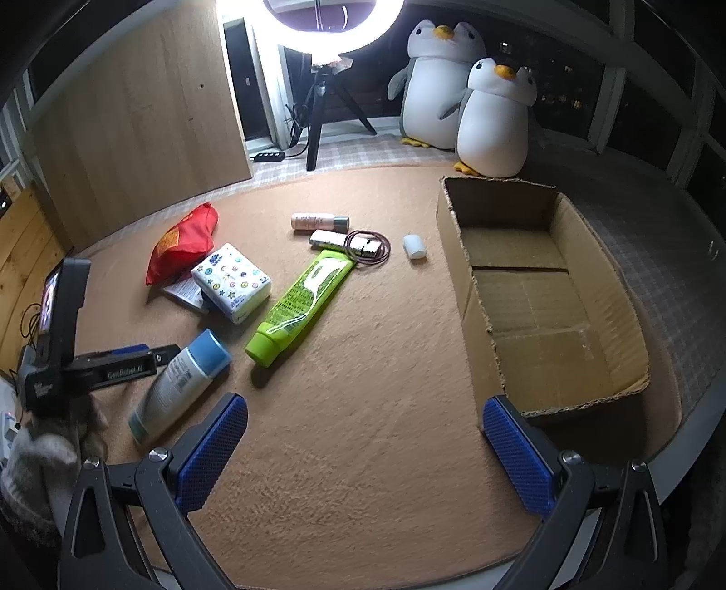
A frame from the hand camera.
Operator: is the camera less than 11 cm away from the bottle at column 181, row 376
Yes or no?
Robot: No.
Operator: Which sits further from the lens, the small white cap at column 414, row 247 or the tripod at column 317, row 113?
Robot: My answer is the tripod.
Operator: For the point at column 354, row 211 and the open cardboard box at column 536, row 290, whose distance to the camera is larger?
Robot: Farther: the point at column 354, row 211
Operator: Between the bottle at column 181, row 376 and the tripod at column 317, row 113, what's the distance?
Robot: Estimated: 43.9 cm.
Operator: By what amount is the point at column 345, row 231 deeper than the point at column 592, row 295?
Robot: Close to 9.8 cm.
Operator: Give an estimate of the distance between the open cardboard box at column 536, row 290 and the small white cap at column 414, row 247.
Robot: I get 14.3 cm.
